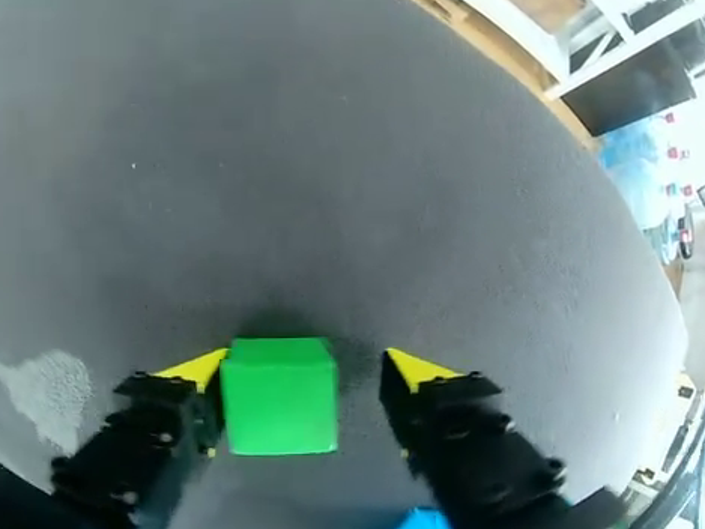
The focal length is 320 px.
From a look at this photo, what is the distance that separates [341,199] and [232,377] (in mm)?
65

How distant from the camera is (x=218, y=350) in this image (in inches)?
3.64

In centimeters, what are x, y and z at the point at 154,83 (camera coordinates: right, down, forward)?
(-7.3, -6.8, 8.8)

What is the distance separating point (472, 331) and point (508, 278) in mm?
27

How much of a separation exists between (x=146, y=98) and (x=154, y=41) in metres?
0.03

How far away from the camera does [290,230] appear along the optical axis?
101mm

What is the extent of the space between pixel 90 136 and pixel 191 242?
63 millimetres

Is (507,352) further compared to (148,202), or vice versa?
(507,352)

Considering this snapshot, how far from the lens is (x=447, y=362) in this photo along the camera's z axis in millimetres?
115

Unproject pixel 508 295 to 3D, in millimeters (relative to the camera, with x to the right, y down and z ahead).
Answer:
(65, 14, 120)

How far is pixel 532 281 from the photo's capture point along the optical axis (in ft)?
0.41

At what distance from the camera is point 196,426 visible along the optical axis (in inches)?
2.68

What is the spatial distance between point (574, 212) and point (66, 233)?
0.733 feet

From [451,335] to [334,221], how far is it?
0.06 metres

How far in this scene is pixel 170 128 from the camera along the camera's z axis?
0.09 metres

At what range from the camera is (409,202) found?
0.11 metres

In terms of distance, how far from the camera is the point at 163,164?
0.09m

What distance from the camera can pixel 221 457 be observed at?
97 mm

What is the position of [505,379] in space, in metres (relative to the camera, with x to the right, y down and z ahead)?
(0.068, 0.051, 0.122)

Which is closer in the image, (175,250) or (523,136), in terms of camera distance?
(175,250)
